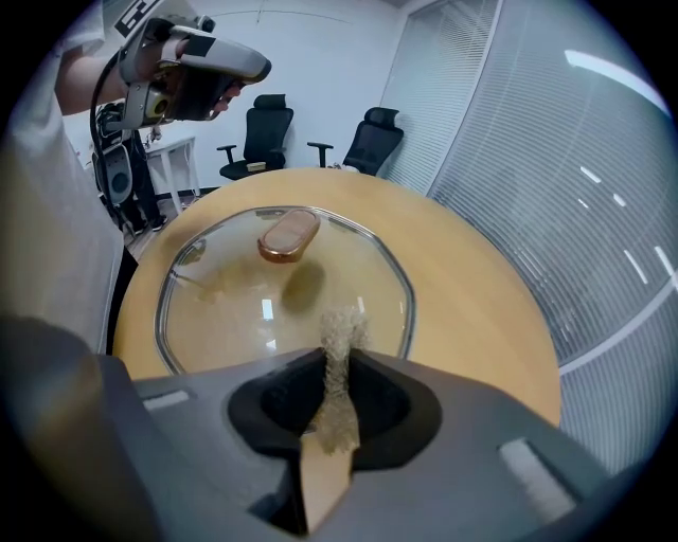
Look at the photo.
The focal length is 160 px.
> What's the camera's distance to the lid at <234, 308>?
approx. 144 millimetres
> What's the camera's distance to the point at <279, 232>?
approx. 128 millimetres
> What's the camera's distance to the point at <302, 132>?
approx. 1416 millimetres
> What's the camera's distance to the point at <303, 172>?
approx. 467 millimetres
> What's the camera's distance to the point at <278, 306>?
approx. 158 millimetres
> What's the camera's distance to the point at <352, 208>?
approx. 350 millimetres
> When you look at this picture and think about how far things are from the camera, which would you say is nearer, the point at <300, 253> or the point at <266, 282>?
the point at <300, 253>
